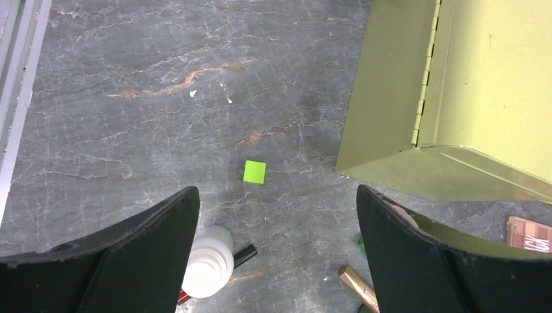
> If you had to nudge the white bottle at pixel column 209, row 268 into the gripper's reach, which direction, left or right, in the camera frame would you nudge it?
right
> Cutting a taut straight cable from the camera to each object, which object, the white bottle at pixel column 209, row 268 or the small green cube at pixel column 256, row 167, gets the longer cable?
the small green cube
